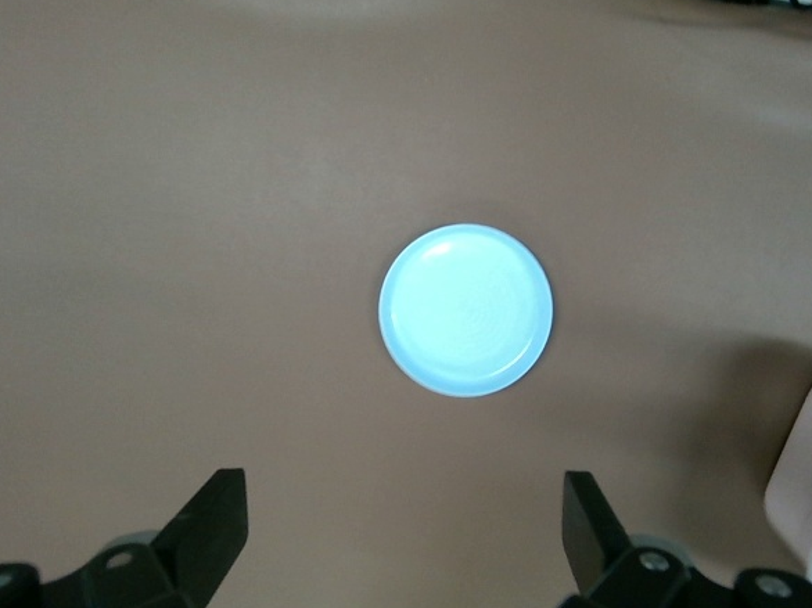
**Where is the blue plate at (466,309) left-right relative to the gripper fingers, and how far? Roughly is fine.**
Right: 4cm.

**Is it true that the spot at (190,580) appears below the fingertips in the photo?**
Yes.

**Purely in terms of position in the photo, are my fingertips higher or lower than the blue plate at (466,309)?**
Lower.

